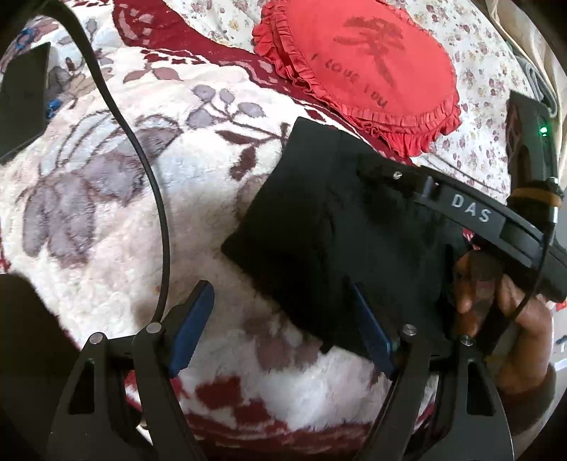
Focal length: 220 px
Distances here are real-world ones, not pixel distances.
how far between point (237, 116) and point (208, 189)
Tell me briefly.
The Euclidean distance from point (237, 116) to point (208, 189) measures 8.5 centimeters.

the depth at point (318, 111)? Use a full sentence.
The estimated depth of point (318, 111) from the camera is 24.1 centimeters.

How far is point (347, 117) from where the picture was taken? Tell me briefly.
Point (347, 117) sits 27.8 centimeters from the camera.

